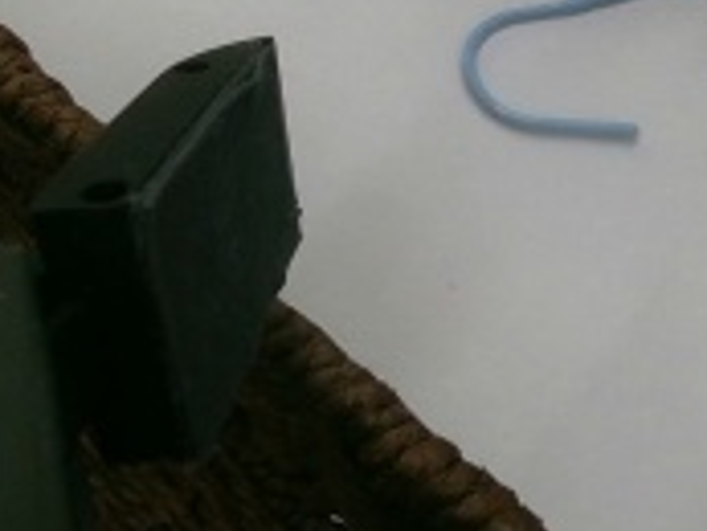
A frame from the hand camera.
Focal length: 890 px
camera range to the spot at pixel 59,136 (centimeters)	13.0
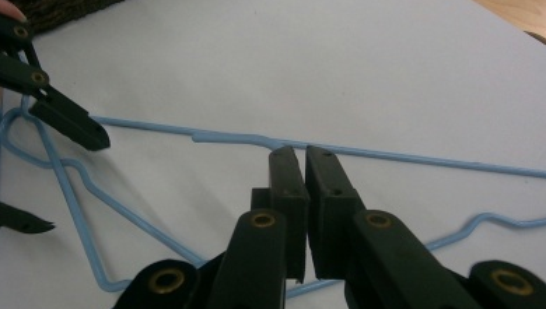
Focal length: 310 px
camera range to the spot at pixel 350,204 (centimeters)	7.5
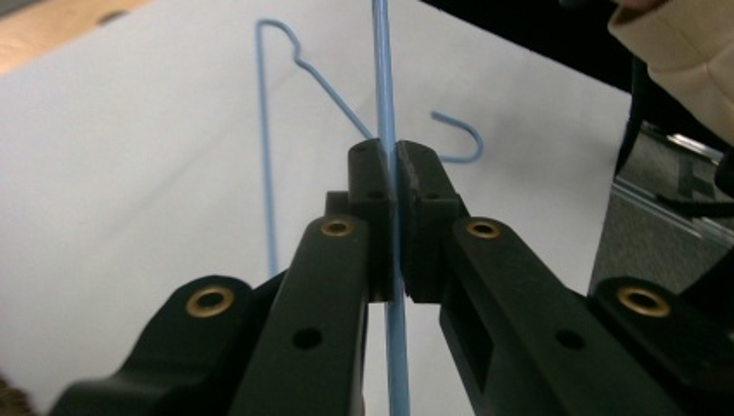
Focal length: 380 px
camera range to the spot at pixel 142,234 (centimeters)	25.9
